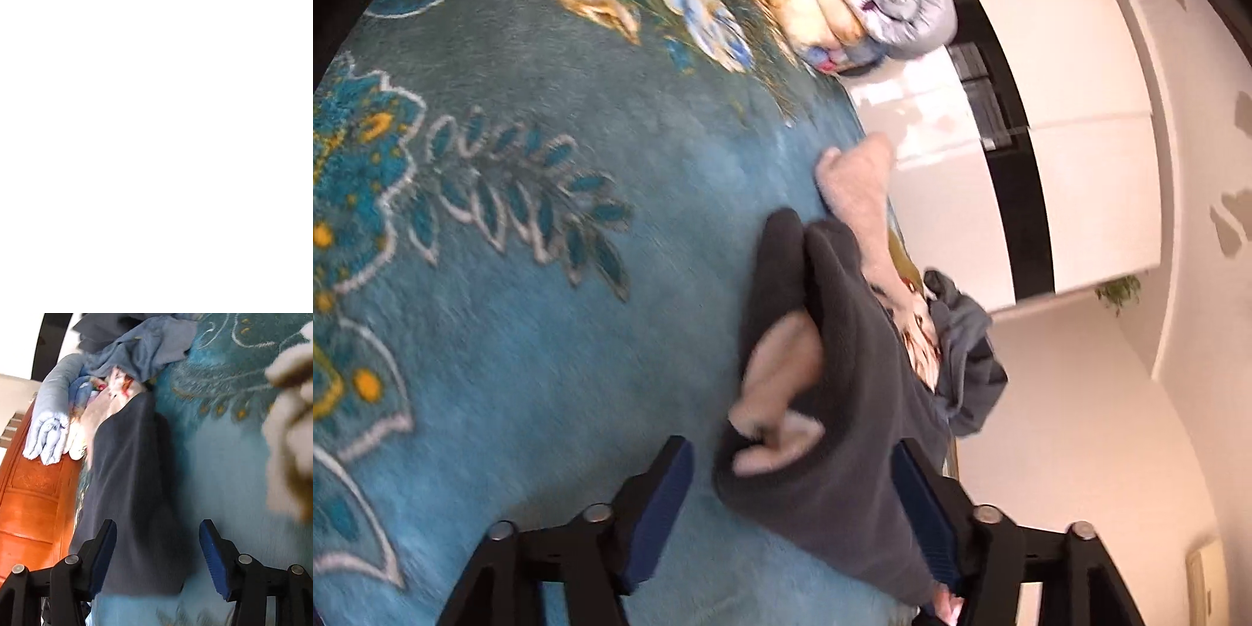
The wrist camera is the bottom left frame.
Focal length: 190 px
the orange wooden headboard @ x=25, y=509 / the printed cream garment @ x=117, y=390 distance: 38.7 inches
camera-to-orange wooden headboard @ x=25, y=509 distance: 35.7 inches
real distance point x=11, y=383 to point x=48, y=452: 52.6 inches
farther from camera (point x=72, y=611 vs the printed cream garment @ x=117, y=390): the printed cream garment @ x=117, y=390
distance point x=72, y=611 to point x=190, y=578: 4.5 inches
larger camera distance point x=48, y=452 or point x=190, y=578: point x=48, y=452
